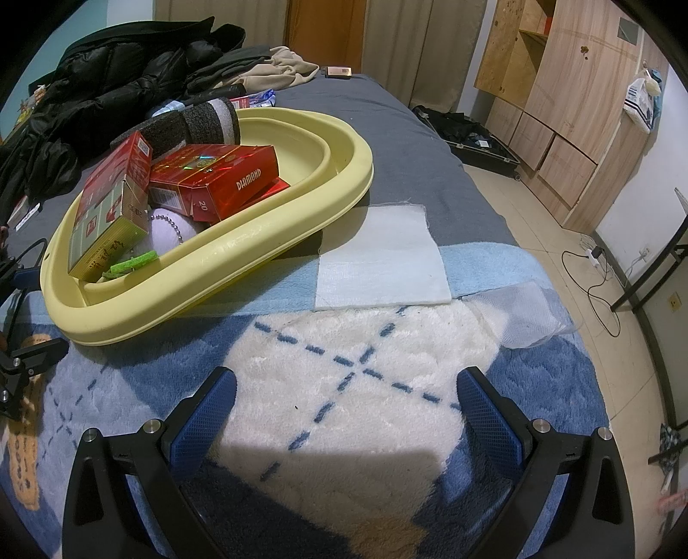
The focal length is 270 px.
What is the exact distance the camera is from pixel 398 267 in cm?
14.5

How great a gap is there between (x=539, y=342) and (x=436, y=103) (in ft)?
6.753

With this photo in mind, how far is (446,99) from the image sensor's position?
1475mm

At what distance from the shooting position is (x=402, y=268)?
14.6cm

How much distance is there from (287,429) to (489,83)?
6.735ft

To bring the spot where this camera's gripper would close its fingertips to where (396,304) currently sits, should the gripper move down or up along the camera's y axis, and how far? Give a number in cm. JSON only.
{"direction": "up", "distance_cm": 3.2}

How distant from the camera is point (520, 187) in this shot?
1336 millimetres

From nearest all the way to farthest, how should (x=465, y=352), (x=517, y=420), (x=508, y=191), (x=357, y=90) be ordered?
(x=517, y=420), (x=465, y=352), (x=357, y=90), (x=508, y=191)

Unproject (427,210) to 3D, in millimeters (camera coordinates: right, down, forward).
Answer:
(61, -60, 182)

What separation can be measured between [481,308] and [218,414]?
0.442 feet

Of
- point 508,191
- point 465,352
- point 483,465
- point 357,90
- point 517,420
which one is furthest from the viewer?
point 508,191

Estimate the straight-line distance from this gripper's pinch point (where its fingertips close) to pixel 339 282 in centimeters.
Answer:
4.4

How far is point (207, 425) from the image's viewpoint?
0.077 metres

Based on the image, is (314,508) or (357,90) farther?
(357,90)

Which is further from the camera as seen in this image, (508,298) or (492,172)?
(492,172)

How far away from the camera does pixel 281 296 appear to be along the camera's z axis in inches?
5.19

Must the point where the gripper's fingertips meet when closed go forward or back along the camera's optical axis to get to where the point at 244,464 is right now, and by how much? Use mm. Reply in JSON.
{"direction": "back", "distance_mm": 44}

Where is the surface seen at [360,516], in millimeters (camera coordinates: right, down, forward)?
(7, 82, 75)

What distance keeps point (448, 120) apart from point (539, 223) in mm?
902

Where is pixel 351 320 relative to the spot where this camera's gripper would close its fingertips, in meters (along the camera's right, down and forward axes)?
(0.003, -0.024, -0.003)

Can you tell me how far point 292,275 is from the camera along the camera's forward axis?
14.0 cm

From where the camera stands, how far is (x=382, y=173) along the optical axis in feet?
0.690

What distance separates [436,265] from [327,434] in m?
0.106

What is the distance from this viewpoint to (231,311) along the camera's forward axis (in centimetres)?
12.6

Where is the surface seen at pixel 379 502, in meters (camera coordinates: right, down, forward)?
(0.014, 0.078, 0.079)

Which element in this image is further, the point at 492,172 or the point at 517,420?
the point at 492,172

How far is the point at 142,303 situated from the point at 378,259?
0.119m
